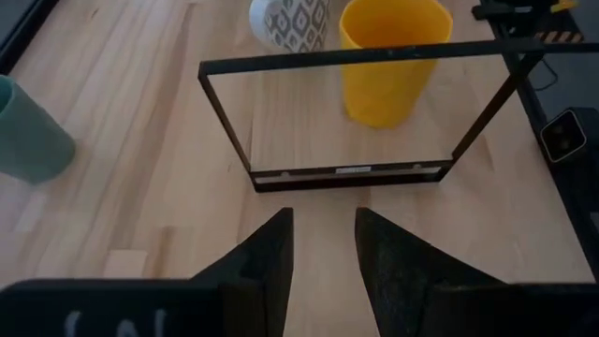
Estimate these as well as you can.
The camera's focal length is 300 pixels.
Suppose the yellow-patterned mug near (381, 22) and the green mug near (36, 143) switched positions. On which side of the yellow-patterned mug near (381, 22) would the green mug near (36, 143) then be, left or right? Right.
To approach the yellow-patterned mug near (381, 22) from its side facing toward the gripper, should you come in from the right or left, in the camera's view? Left.
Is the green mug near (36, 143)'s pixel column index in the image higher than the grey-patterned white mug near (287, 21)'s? No.
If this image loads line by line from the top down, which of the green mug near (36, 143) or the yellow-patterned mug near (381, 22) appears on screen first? The yellow-patterned mug.
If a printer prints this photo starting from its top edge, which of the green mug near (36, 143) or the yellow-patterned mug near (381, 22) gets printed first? The yellow-patterned mug.
